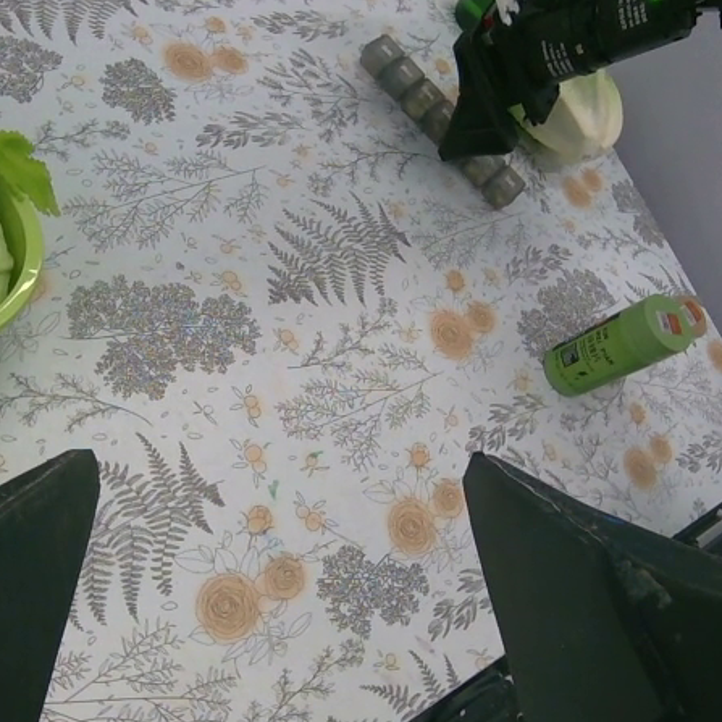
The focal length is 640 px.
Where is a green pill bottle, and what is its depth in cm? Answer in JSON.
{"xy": [650, 330], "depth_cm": 47.2}
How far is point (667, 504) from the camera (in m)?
0.568
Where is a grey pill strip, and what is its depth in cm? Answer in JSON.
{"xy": [394, 71], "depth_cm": 59.1}
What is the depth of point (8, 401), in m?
0.372
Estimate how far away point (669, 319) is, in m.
0.484
